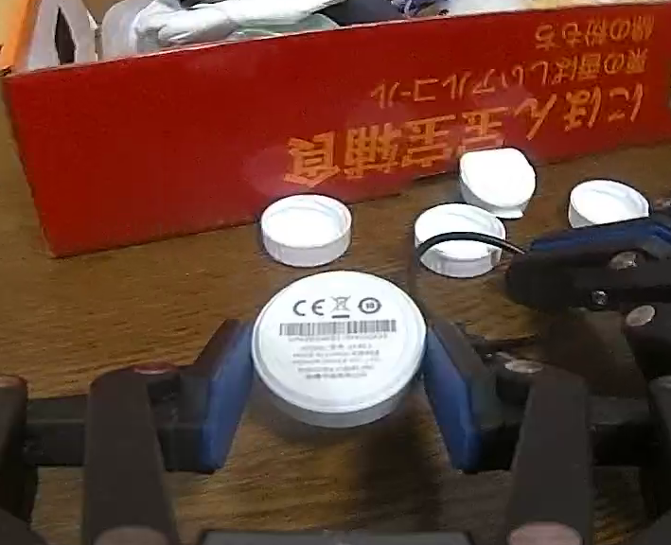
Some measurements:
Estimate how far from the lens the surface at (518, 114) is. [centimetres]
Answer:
The camera is 25.4 centimetres from the surface at (518, 114).
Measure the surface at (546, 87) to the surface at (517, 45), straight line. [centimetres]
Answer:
About 2.5 centimetres.
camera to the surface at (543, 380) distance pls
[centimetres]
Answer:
The surface at (543, 380) sits about 10.3 centimetres away.
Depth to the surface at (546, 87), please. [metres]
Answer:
Roughly 0.249 metres from the viewpoint.
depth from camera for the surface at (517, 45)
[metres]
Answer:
Approximately 0.233 metres.
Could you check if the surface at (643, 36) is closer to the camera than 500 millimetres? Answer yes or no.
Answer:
yes
